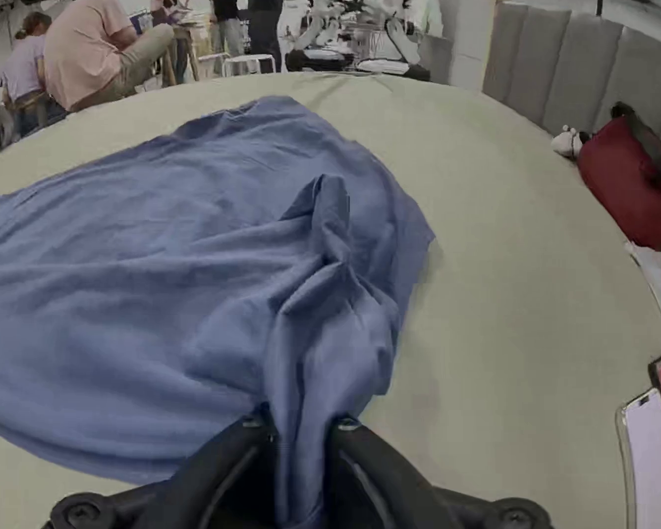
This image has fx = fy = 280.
Query: depth of the spot at [442, 376]
Give it in inches. Number only.
Result: 4.8
Query: Measure the spot at [221, 57] to the shirt near [165, 273], straight line. Give it in inches. Number only.
Result: 115.4
